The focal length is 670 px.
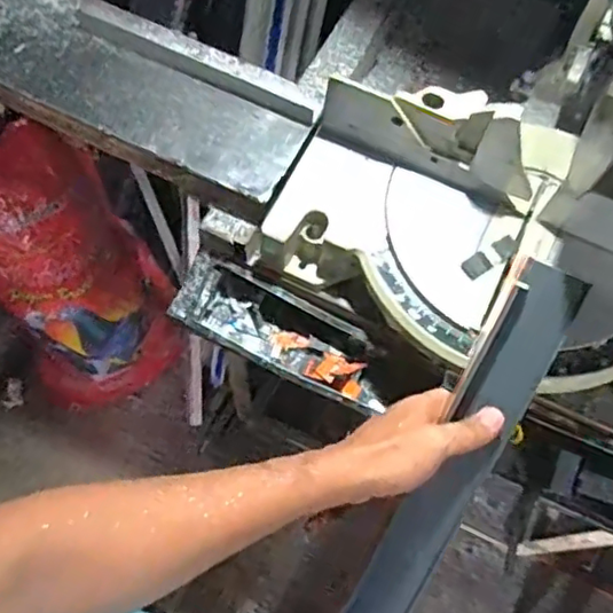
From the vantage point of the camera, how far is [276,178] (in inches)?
26.92

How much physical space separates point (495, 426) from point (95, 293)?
32.88 inches

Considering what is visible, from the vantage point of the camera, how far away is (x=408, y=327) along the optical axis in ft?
2.100

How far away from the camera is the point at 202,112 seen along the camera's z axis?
0.707 meters

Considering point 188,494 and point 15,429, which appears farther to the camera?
point 15,429

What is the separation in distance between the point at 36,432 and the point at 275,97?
1105 mm

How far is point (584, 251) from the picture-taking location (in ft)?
2.151

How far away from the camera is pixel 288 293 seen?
2.313ft

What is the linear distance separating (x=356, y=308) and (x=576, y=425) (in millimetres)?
248

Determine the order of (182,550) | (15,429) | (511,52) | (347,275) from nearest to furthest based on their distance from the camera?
(182,550) < (347,275) < (511,52) < (15,429)

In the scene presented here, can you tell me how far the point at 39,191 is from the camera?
100.0cm

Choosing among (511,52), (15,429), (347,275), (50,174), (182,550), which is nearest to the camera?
(182,550)

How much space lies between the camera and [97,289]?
1152 mm

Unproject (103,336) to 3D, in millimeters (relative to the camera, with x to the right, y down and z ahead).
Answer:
(-377, 55, 1226)

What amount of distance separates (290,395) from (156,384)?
1.124 feet

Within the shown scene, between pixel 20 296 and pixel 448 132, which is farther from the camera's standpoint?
pixel 20 296

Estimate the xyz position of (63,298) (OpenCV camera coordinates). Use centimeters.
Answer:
(-41.4, -1.4, 112.5)

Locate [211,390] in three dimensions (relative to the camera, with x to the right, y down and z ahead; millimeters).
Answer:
(-206, 181, 1432)

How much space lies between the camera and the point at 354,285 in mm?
703

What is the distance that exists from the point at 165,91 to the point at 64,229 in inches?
16.88

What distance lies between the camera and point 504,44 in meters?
0.829

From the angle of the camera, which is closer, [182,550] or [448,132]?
[182,550]

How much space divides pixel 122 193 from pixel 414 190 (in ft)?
2.370
